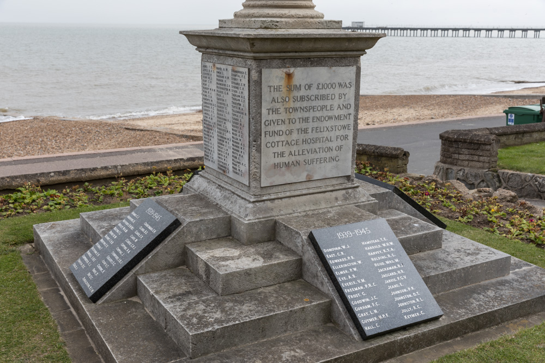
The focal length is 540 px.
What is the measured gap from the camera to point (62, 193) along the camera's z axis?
7789 mm

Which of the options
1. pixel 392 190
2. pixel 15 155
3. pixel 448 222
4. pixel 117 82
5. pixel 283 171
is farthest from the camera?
pixel 117 82

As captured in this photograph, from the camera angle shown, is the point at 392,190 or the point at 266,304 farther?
the point at 392,190

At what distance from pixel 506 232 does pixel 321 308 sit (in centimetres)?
355

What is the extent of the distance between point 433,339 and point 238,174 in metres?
2.18

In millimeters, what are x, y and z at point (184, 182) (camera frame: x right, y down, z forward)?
(-1361, 8, 8320)

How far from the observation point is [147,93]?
3522cm

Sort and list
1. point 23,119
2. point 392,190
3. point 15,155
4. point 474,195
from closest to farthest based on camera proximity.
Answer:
point 392,190
point 474,195
point 15,155
point 23,119

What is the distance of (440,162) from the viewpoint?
34.0ft

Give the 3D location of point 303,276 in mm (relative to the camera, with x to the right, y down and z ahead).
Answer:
(260, 786, 4461)

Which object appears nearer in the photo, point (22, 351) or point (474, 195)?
point (22, 351)

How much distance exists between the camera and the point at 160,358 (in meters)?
3.64

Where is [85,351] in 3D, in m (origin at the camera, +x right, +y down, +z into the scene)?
(-1.38, 1.25, 3.96)

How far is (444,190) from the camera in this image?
8172 millimetres

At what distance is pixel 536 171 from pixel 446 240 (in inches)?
194

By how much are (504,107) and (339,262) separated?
21570 mm

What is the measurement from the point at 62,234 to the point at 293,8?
3.35m

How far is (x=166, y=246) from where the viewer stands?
4594mm

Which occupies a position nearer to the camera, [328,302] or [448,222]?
[328,302]

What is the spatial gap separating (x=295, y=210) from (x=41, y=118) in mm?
20546

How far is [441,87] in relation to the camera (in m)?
39.4

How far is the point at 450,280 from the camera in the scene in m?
4.66

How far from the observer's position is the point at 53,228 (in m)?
5.94
